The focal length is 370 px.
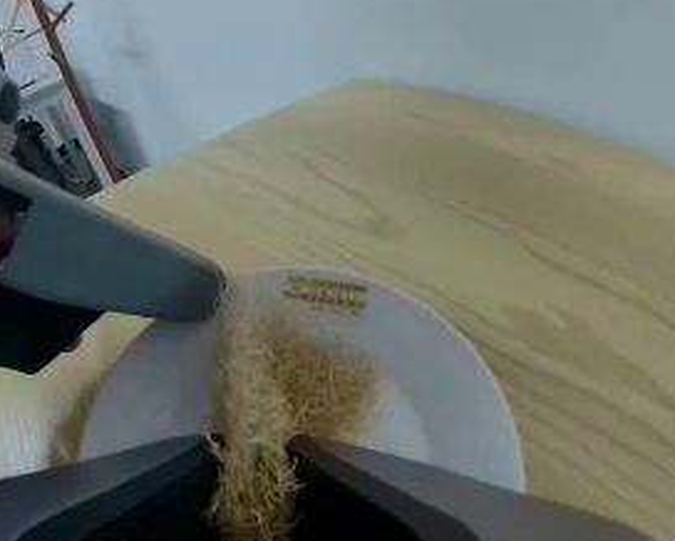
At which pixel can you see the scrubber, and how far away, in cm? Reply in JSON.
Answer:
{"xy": [264, 415], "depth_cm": 10.0}

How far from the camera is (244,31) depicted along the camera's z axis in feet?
1.85

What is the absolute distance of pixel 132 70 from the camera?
38.68 inches

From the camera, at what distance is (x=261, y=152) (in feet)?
1.12

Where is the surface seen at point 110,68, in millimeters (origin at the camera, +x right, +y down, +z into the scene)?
(-815, -759, 1107)

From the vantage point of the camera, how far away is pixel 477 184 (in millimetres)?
272

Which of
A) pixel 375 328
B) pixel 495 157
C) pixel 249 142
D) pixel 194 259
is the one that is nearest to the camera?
pixel 194 259

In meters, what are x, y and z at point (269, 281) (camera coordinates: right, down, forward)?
(-0.027, 0.005, 0.149)

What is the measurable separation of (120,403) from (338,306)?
0.320 feet

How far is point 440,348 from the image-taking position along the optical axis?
0.464 feet

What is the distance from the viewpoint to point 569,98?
1.055 feet

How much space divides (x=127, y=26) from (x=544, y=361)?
1.21 meters

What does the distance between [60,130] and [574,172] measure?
2.34 m

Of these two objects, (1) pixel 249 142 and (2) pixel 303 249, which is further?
(1) pixel 249 142

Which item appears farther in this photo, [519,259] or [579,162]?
[579,162]

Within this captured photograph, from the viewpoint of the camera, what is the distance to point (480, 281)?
205 mm

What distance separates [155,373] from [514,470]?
0.480 feet

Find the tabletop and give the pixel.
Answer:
(629, 274)

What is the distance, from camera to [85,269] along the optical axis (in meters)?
0.10
